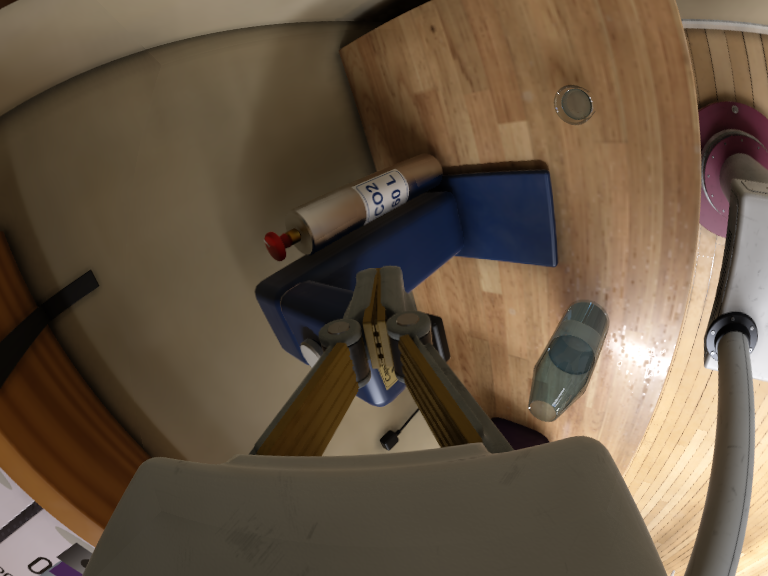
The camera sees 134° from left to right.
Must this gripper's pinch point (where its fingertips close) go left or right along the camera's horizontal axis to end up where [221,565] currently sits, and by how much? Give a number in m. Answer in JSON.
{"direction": "left", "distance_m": 0.023}

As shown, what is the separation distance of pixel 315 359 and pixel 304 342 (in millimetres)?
17

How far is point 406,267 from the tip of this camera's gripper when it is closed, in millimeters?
248

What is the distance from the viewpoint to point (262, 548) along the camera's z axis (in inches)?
1.40

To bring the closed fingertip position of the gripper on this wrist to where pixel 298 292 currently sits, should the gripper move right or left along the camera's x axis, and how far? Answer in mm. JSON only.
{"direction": "left", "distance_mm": 76}

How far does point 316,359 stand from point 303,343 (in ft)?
0.061

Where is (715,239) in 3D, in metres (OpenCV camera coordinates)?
(1.224, -0.179, 0.766)

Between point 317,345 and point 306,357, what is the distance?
29mm

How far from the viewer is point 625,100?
252 millimetres

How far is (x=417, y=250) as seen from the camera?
427 millimetres

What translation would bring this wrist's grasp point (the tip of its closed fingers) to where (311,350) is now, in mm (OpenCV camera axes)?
(-59, 46, 93)

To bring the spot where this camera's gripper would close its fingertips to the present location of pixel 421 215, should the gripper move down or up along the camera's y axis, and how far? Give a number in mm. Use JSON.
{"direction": "up", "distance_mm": 101}

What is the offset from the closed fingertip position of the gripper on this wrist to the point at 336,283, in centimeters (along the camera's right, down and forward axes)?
(-4.9, -1.1, 17.3)

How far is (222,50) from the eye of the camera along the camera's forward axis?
1.151 ft

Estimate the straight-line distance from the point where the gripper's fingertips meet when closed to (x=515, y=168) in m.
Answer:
0.335

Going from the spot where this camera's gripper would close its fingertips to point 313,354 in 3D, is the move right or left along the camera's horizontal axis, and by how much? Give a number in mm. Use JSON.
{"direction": "left", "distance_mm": 57}

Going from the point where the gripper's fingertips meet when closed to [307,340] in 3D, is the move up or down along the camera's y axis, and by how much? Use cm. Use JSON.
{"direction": "down", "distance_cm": 3.9}

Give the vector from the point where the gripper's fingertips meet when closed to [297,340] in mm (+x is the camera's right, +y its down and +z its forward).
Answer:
(-84, 46, 141)

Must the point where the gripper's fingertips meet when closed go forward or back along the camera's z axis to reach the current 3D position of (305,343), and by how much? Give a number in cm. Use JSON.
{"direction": "forward", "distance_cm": 9.9}

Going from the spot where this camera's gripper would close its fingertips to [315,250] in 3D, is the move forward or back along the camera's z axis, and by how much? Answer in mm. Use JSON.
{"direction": "forward", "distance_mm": 180}
